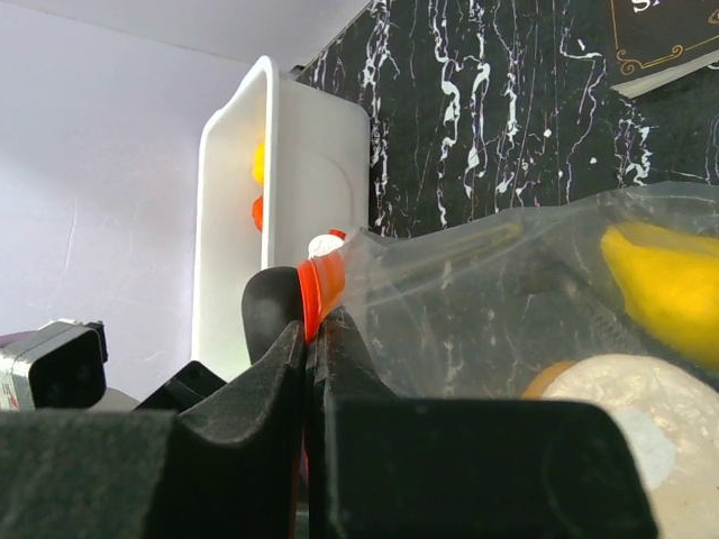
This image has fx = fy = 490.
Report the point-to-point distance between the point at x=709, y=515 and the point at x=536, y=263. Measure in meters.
about 0.186 m

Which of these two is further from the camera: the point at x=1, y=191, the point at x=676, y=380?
the point at x=1, y=191

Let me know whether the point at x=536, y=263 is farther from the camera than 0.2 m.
yes

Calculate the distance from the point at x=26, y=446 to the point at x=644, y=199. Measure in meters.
about 0.354 m

